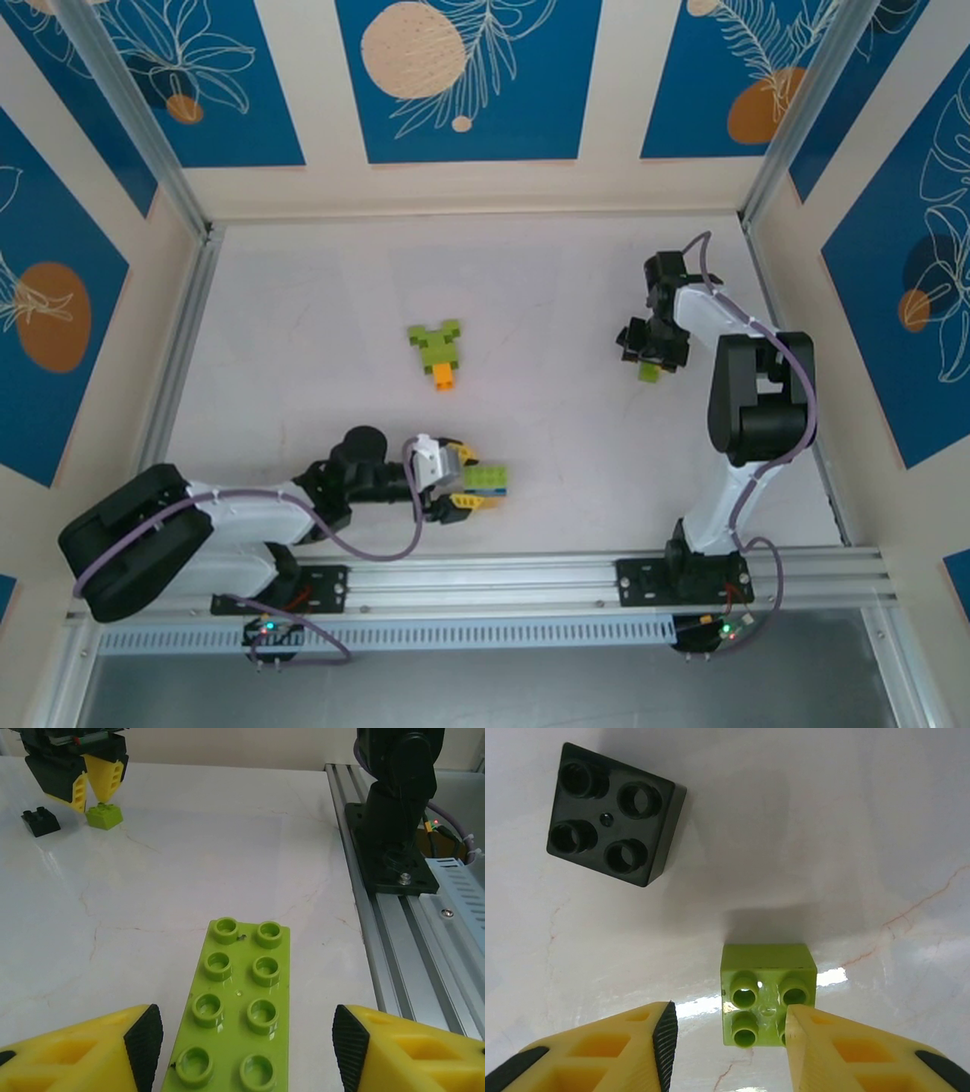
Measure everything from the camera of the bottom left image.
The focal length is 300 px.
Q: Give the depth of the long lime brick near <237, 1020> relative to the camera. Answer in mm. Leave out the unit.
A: 87
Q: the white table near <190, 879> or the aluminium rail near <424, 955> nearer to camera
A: aluminium rail
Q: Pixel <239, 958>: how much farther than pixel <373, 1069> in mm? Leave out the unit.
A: 37
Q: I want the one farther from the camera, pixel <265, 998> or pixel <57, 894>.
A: pixel <57, 894>
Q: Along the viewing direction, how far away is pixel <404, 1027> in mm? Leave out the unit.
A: 74
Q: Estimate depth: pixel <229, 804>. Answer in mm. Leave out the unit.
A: 450
